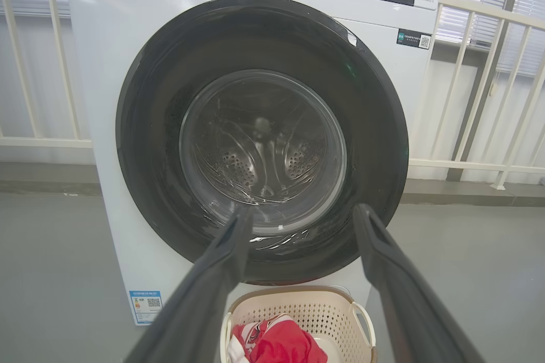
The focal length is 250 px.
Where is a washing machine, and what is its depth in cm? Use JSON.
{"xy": [253, 86], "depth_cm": 45.9}
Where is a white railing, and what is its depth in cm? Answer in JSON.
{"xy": [474, 7], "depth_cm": 130.7}
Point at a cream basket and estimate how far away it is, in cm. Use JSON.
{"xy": [319, 306], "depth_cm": 65.4}
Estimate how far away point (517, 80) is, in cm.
158.5
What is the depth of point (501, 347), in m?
0.692
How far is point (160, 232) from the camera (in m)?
0.496
